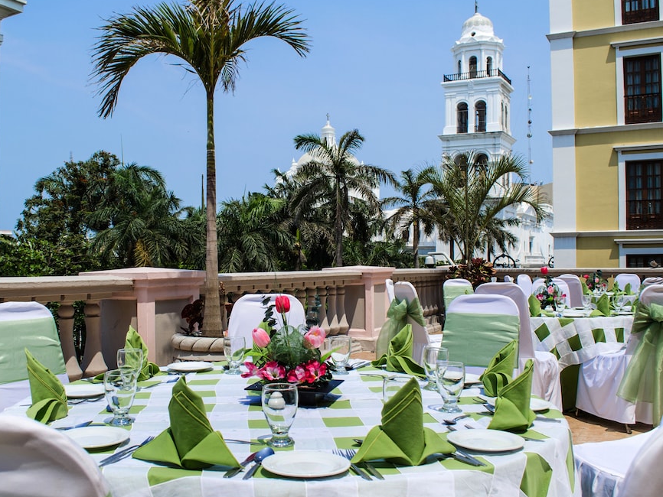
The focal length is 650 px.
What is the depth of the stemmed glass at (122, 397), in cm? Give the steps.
Edges: (120, 368), (120, 426)
Physical span ~ 18.7 cm
Span in pixels = 426 - 368 = 58 px
Distance from the camera = focal length * physical span / span in pixels = 650 * 18.7 / 58 = 209.6 cm
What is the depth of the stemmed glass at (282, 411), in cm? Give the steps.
Edges: (280, 383), (277, 447)
Physical span ~ 18.3 cm
Span in pixels = sqrt((280 - 277)**2 + (447 - 383)**2) = 64 px
Distance from the camera = focal length * physical span / span in pixels = 650 * 18.3 / 64 = 185.9 cm
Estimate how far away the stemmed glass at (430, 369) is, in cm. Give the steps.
Edges: (437, 345), (427, 389)
Physical span ~ 16.4 cm
Span in pixels = sqrt((437 - 427)**2 + (389 - 345)**2) = 45 px
Distance from the camera = focal length * physical span / span in pixels = 650 * 16.4 / 45 = 236.9 cm
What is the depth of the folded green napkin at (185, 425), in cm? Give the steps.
Edges: (132, 455), (234, 455)
Physical span ~ 27.1 cm
Span in pixels = 234 - 132 = 102 px
Distance from the camera = focal length * physical span / span in pixels = 650 * 27.1 / 102 = 172.7 cm
